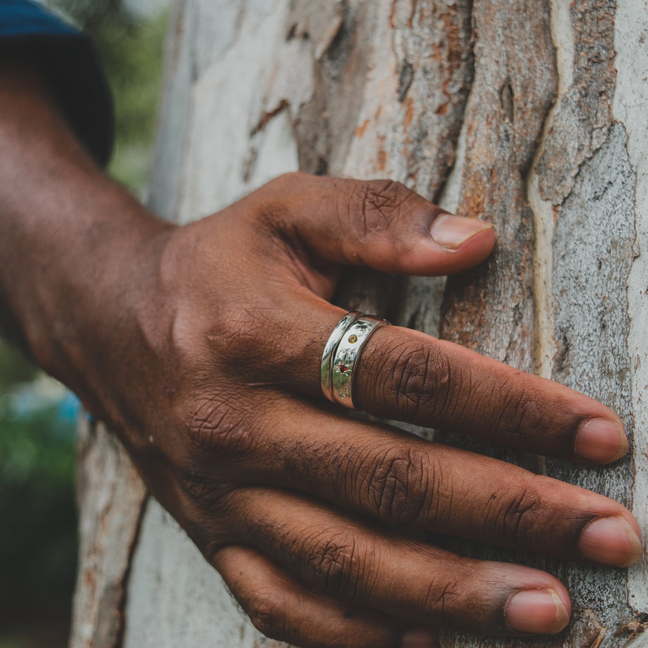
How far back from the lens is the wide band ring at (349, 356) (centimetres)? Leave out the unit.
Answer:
18.6
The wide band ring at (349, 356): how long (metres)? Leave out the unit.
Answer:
0.022
